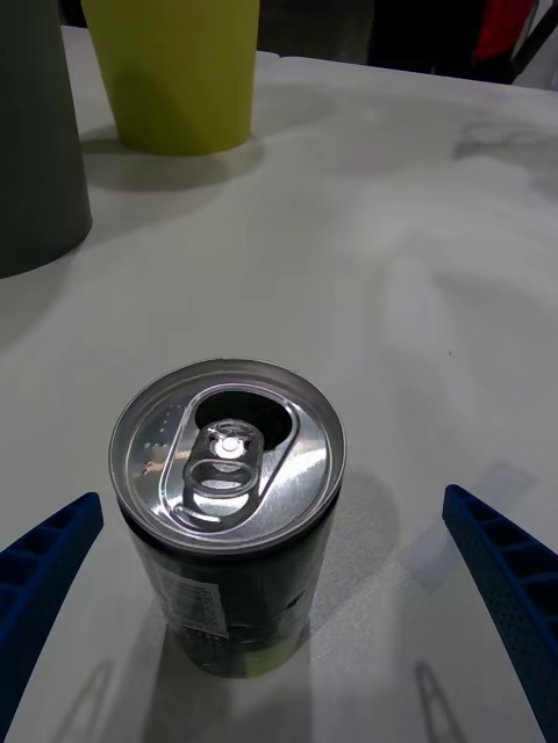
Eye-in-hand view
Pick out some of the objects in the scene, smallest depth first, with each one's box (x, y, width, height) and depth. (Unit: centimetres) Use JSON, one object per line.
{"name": "dark gray cup", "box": [0, 0, 92, 277], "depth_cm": 32.4}
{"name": "yellow-green cup", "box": [83, 0, 176, 156], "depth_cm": 44.1}

